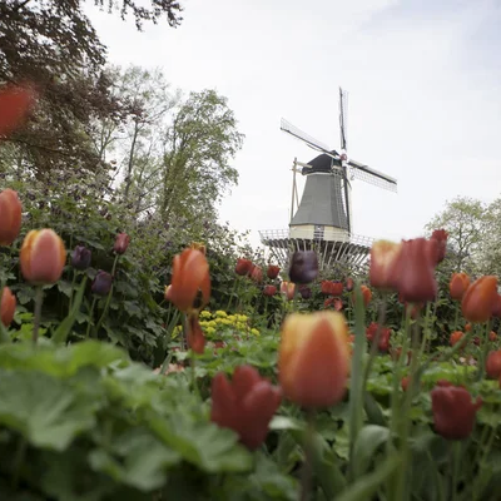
In reality, the tulip @ [315, 358] is 4.7 cm wide.
The span of the red tulip @ [244, 405] from edge to edge is 5.3 cm.
